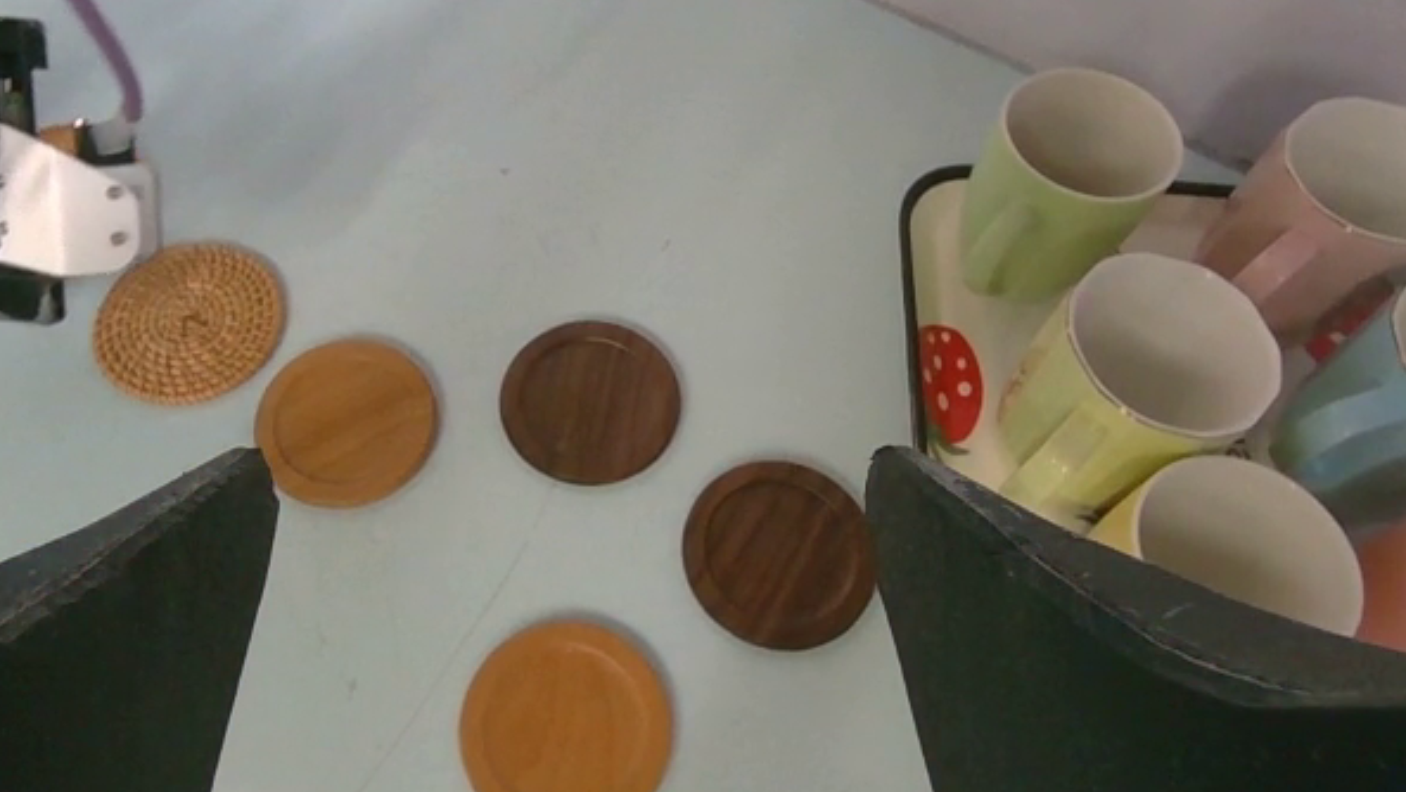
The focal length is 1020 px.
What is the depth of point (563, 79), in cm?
62.4
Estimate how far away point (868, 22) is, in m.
0.647
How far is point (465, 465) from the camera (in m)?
0.499
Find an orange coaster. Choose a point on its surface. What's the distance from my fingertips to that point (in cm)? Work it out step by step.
Where the fingertips would meet: pixel (566, 470), depth ≈ 14.9 cm
Orange coaster: pixel (565, 729), depth ≈ 43.4 cm
Forward = object depth − fingertip depth = 43.4 − 14.9 = 28.5 cm
Right of the fingertips ≈ -0.2 cm
Down from the fingertips ≈ 14.3 cm
Distance = √(forward² + right² + down²) = √(28.5² + (-0.2)² + 14.3²) = 31.9 cm
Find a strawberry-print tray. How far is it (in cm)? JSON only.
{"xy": [970, 330], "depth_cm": 53.1}
